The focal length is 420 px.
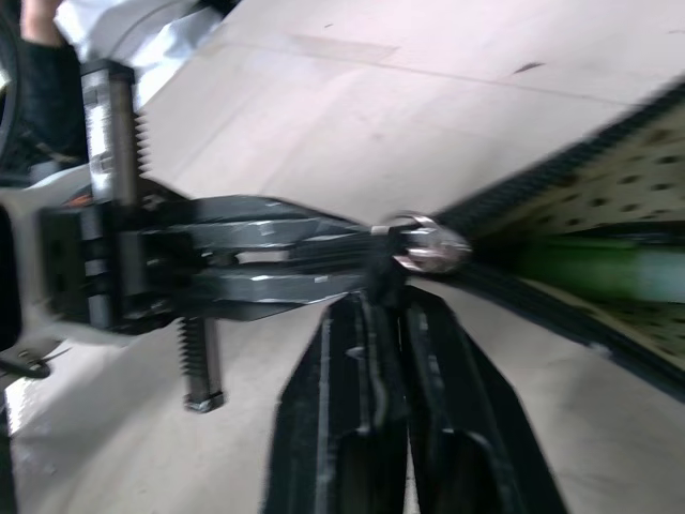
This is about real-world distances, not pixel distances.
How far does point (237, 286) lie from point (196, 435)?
0.14m

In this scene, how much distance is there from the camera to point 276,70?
382 millimetres

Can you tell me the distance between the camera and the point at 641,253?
0.341 ft

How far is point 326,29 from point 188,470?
360 millimetres

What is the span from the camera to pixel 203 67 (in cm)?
48.1

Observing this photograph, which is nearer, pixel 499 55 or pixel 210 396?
pixel 210 396

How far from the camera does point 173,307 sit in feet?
0.41

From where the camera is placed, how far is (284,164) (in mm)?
298

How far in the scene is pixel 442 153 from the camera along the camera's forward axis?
22.7 cm

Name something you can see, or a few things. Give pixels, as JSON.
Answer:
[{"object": "green highlighter", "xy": [599, 269]}]

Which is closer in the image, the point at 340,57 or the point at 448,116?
the point at 448,116

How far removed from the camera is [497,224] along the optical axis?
87 millimetres

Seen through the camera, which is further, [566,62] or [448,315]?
[566,62]

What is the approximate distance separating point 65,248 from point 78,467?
206mm

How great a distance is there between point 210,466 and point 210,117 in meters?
0.31

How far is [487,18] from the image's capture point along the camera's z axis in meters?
0.27

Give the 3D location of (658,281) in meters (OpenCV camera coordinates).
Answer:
(0.082, 0.006, 0.106)

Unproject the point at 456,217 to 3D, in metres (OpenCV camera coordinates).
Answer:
(0.024, -0.008, 0.085)
